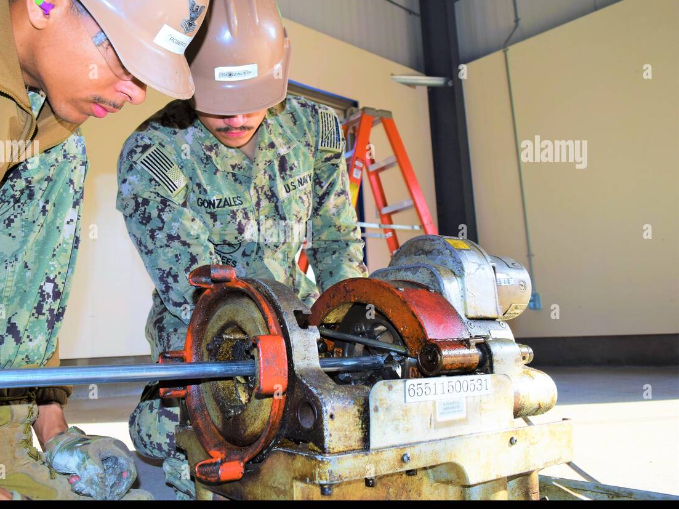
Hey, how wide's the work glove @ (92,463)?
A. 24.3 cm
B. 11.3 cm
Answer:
B. 11.3 cm
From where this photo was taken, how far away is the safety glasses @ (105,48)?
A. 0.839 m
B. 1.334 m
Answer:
B. 1.334 m
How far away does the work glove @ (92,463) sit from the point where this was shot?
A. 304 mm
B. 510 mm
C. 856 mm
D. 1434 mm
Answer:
D. 1434 mm
